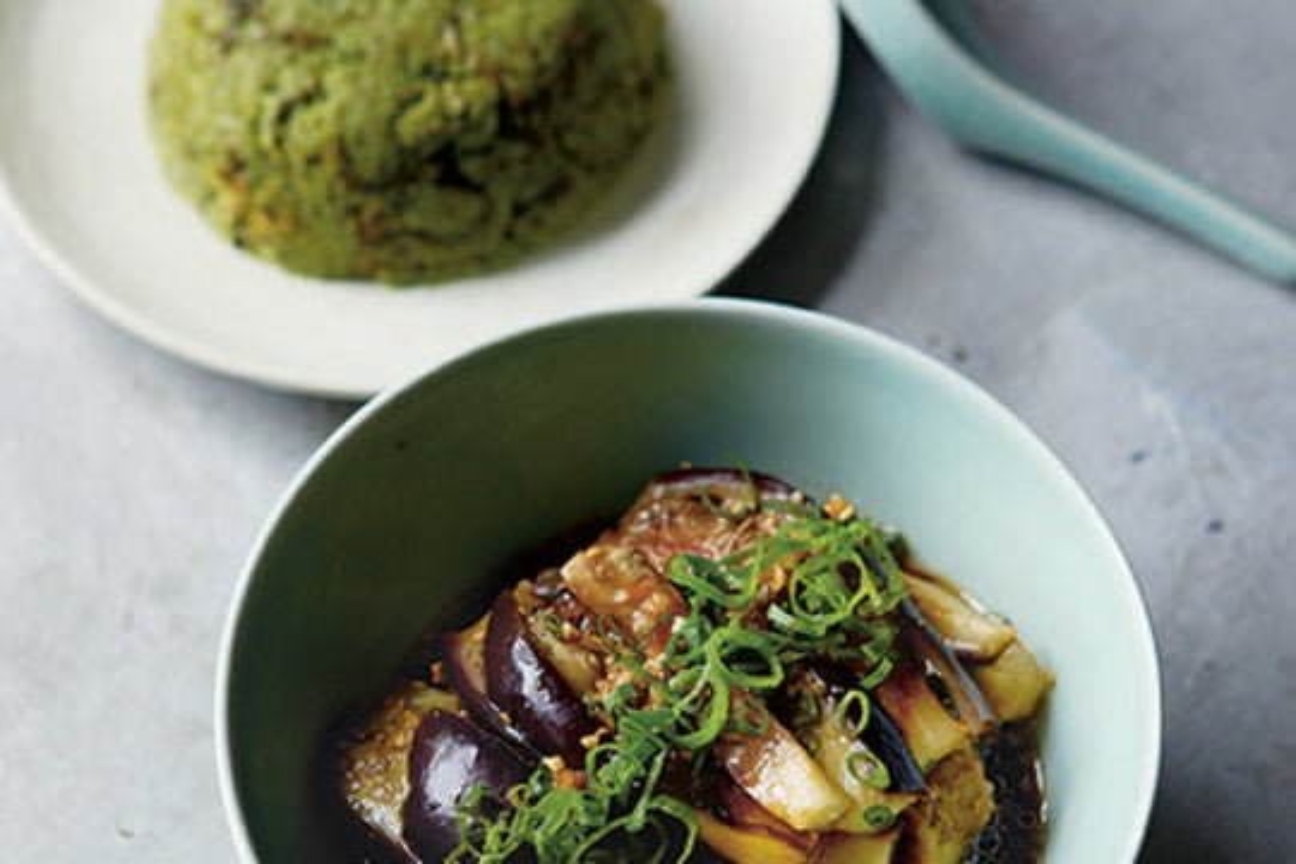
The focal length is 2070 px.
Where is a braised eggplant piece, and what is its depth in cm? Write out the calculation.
Pixel: (531, 685)
Edge pixels: (490, 610), (574, 759)
Span in pixels = √((574 − 490)² + (759 − 610)²) = 171 px
True span ≈ 3.1 cm
Distance = focal length × true span / span in pixels = 2070 × 3.1 / 171 = 37.5 cm
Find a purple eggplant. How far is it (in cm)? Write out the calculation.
Pixel: (702, 514)
Edge pixels: (606, 536), (802, 495)
Span in pixels = √((802 − 606)² + (536 − 495)²) = 200 px
True span ≈ 4.0 cm
Distance = focal length × true span / span in pixels = 2070 × 4.0 / 200 = 41.4 cm
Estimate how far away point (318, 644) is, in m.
0.394
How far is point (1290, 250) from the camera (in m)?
0.528
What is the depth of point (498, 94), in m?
0.517
